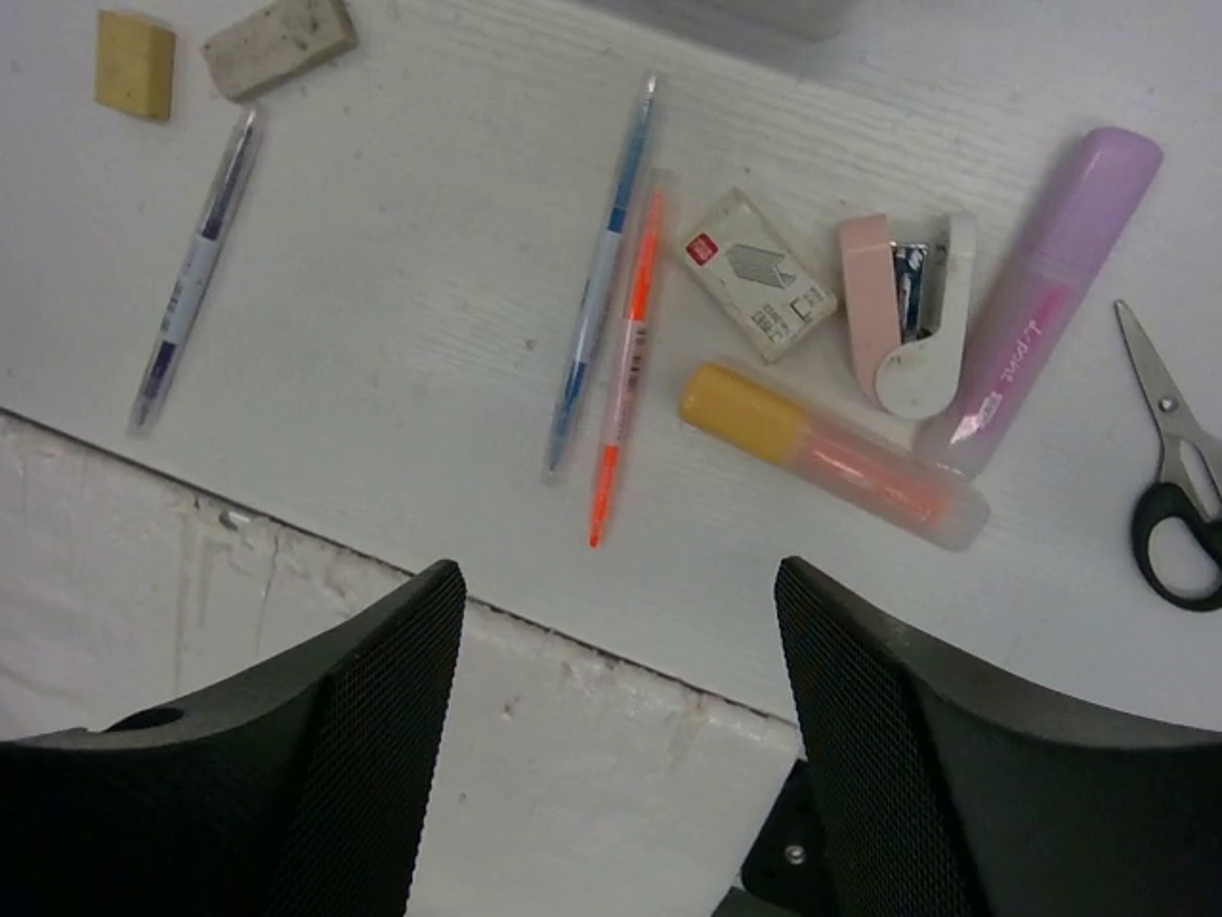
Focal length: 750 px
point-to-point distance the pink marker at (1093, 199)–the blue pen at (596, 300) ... 16 cm
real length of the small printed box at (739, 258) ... 5 cm
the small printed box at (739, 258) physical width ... 3 cm
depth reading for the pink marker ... 23 cm
